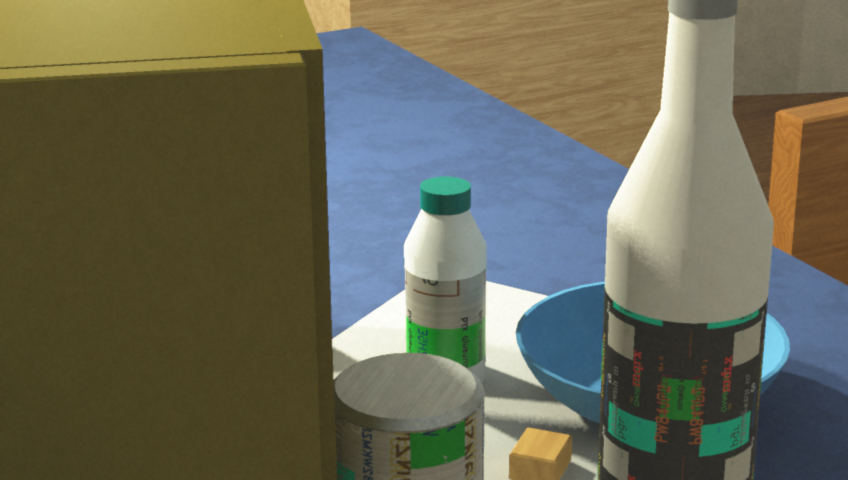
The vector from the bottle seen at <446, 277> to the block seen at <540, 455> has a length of 0.129 meters.
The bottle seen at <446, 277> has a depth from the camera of 0.961 meters.
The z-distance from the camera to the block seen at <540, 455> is 0.888 meters.
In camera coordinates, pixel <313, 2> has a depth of 2.755 meters.
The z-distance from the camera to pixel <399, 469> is 0.743 meters.
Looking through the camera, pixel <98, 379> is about 0.607 meters away.
